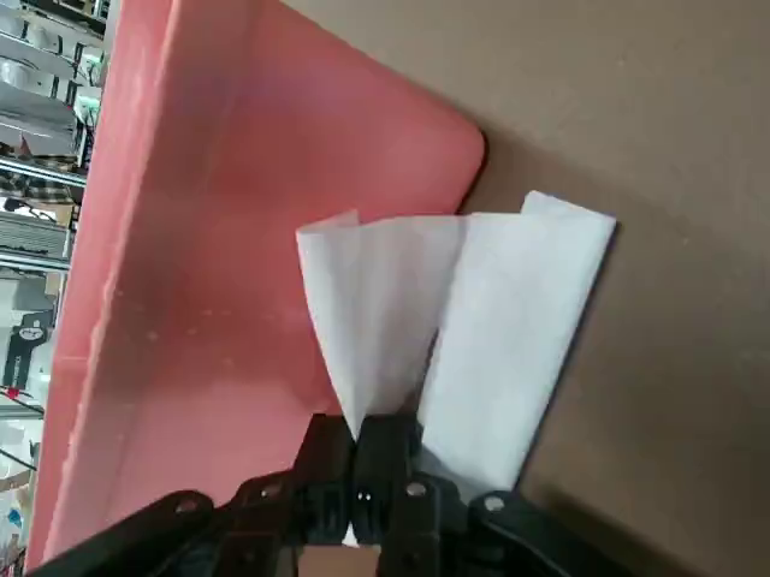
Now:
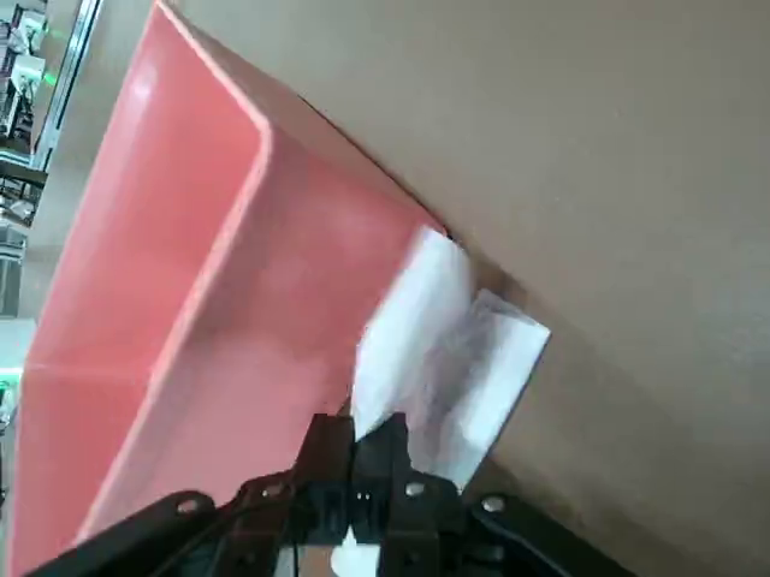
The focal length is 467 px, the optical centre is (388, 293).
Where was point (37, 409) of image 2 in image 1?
[65, 403]
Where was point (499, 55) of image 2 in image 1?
out of view
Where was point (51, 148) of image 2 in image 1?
hidden
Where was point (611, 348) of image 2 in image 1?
[745, 232]
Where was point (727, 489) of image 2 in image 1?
out of view
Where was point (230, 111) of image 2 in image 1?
hidden
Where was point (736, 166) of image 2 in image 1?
out of view
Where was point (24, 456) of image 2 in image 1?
[49, 451]
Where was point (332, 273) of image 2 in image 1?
[321, 178]
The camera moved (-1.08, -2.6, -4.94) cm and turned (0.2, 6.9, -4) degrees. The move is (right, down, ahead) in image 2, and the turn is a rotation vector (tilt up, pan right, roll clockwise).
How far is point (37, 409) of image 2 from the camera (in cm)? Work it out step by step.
In image 1: (65, 403)
Lens distortion: small
With the camera's turn undone = (65, 403) rotated by (-0.2, -6.9, 4) degrees = (-34, 389)
Shift in x = -34 - 37 = -71 px
Pixels from centre = -34 - 388 = -422 px
Depth = (focal length * move right - pixels from centre * move ahead) / shift = (467 * (-1.08) - (-422) * (-4.94)) / (-71) = (-504.36 - 2084.68) / (-71) = -2589.04 / (-71) = 36.5 cm
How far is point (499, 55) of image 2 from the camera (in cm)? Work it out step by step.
In image 1: out of view, so can't triangulate
Estimated depth ≈ 21.6 cm
